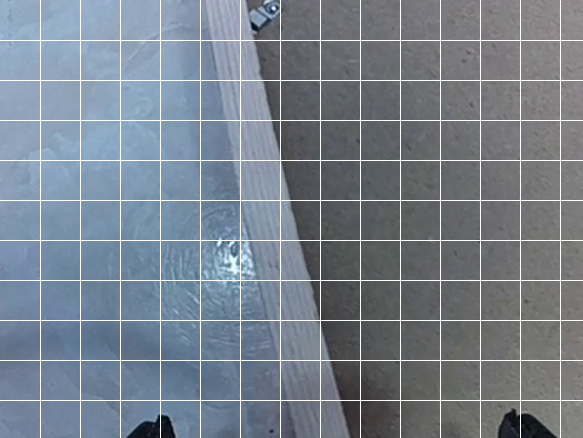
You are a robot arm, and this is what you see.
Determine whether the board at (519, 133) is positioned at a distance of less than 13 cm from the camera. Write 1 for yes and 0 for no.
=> 0
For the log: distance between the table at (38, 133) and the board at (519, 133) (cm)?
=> 18.7 cm
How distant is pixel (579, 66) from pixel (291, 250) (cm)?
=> 14.4 cm
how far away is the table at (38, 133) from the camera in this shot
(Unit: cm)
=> 18.6 cm
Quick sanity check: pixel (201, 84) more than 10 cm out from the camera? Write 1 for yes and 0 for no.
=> 1
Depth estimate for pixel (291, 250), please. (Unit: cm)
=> 17.5 cm
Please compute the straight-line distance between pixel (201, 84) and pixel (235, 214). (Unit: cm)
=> 5.3 cm
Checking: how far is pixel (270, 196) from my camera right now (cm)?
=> 18.0 cm
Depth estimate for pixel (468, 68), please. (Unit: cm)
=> 18.8 cm
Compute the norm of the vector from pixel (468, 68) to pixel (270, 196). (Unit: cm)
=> 9.2 cm
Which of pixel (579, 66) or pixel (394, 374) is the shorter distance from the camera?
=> Pixel (394, 374)
